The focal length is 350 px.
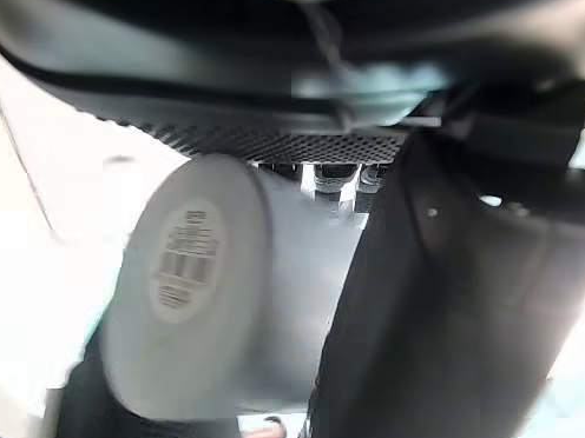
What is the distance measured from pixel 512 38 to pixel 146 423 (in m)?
0.127

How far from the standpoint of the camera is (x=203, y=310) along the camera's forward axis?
7.6 cm

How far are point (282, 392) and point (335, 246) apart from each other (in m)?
0.034

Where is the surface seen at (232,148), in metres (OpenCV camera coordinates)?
(-0.013, -0.015, 0.078)

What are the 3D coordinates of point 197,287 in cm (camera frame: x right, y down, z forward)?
(-2.1, 1.5, 7.8)

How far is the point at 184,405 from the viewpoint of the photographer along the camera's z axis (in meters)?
0.073

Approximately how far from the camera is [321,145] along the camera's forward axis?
0.072 m

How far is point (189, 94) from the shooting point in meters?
0.059

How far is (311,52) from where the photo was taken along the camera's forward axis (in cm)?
5.1

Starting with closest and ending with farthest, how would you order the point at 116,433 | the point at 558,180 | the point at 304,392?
the point at 558,180 → the point at 304,392 → the point at 116,433

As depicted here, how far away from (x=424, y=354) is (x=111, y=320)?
0.070 meters

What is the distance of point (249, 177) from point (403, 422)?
5.6 cm

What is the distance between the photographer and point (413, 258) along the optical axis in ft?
0.177

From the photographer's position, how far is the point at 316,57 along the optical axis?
51 millimetres

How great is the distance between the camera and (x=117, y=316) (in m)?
0.083

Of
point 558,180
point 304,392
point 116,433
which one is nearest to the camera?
point 558,180

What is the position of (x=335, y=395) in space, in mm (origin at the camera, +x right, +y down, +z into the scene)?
(8, 34, 65)

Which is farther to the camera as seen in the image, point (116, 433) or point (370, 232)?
point (116, 433)

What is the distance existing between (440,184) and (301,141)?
0.093ft

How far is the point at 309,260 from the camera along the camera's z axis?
0.078m

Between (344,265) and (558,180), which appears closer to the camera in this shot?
(558,180)

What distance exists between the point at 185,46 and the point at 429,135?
0.039 meters
